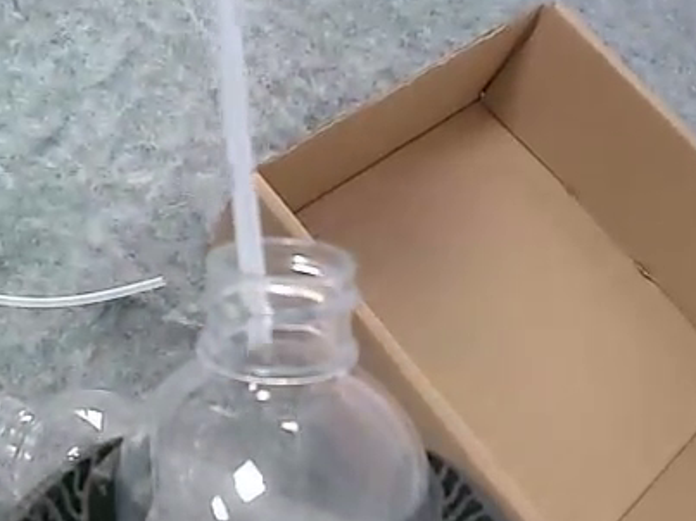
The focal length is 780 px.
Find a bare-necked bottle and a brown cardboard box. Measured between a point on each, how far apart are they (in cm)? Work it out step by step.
Bare-necked bottle: at (273, 480), depth ~ 11.2 cm
Brown cardboard box: at (581, 321), depth ~ 29.1 cm
Offset across the image ~ 12.4 cm
Depth offset = 29.1 - 11.2 = 17.9 cm
Straight-line distance = sqrt(offset across the image**2 + depth offset**2) = sqrt(12.4**2 + 17.9**2) = 21.8 cm
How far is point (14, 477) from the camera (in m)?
0.224
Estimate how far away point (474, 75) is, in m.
0.298
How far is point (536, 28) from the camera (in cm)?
29.2
